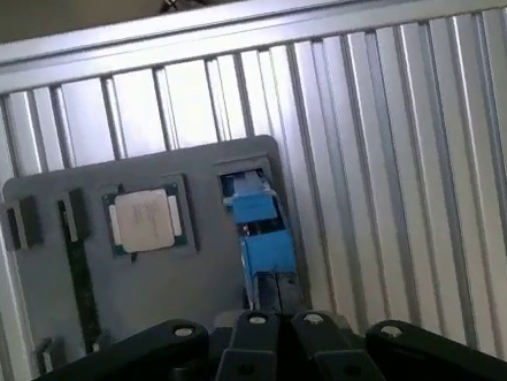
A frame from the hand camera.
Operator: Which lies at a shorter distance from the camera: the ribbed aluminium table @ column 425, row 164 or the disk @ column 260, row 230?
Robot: The disk.
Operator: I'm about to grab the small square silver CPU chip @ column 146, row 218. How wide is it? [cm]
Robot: 4.1 centimetres.
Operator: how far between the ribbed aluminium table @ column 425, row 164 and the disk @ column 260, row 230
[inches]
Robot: 8.0 inches.
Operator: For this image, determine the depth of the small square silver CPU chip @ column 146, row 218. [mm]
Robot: 317 millimetres.
